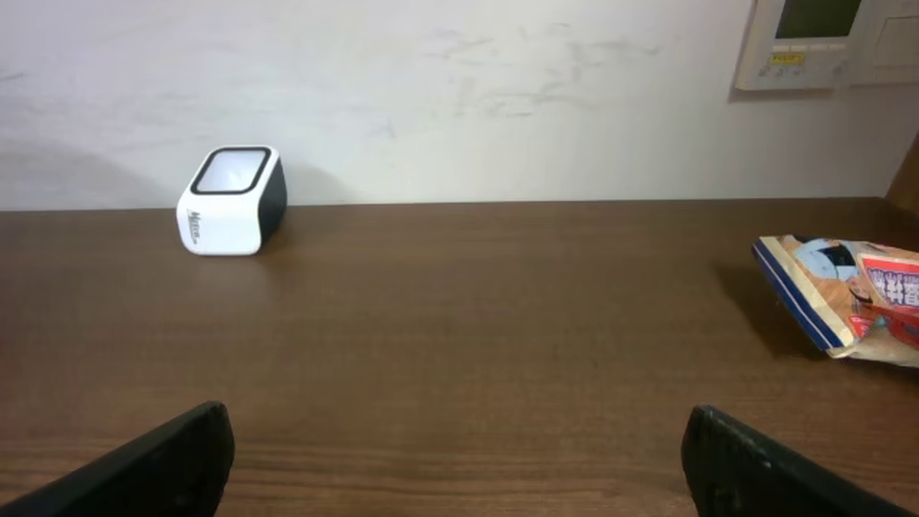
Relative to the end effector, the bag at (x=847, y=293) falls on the right.
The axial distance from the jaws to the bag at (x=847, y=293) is 9 inches.
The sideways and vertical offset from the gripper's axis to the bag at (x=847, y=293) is 11 inches to the right and 4 inches down.
